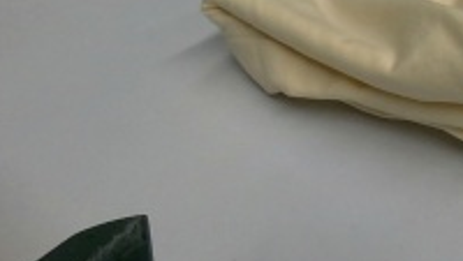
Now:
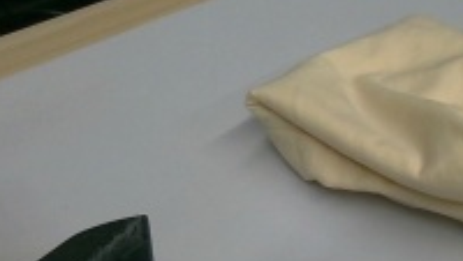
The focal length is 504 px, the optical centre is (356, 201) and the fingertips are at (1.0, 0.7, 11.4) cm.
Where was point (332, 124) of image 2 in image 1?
[295, 22]
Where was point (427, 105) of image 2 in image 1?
out of view
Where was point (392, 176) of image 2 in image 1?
[362, 76]
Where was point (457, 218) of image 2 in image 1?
[436, 126]
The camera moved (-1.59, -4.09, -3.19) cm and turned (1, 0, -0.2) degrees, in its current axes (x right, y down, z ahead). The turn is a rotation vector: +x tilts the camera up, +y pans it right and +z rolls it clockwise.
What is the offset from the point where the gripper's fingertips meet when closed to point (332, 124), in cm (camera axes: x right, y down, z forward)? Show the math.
Same point in image 1: (295, 22)
Lens distortion: small
Corrected for the turn = (295, 22) rotated by (-1, 0, 0.2) degrees = (296, 32)
Shift in y = 32 - 124 = -92 px
Pixels from centre = 32 - 201 = -169 px
Depth = (focal length × move down - pixels from centre × move ahead) / shift = (504 × (-4.09) - (-169) × (-3.19)) / (-92) = (-2061.36 - 539.11) / (-92) = -2600.47 / (-92) = 28.3 cm
Right of the camera = (x - centre x) × depth / focal length = (332 - 356) × 28.3 / 504 = -1.3 cm
Down from the camera = (y - centre y) × depth / focal length = (124 - 201) × 28.3 / 504 = -4.3 cm
From the fingertips = (right, down, depth) - fingertips = (-1.3, -4.3, 28.3) - (1.0, 0.7, 11.4) = (-2.3, -5.0, 16.9) cm
If I closed now, would that point be between the fingertips? no
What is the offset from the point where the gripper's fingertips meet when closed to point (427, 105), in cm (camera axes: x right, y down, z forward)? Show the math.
Same point in image 1: out of view, so can't triangulate
Estimated depth ≈ 27.6 cm
Right of the camera = (x - centre x) × depth / focal length = (427 - 356) × 27.6 / 504 = 3.9 cm
Down from the camera = (y - centre y) × depth / focal length = (105 - 201) × 27.6 / 504 = -5.3 cm
From the fingertips = (right, down, depth) - fingertips = (3.9, -5.3, 27.6) - (1.0, 0.7, 11.4) = (2.9, -6.0, 16.2) cm
If I closed now, would that point be between the fingertips? no
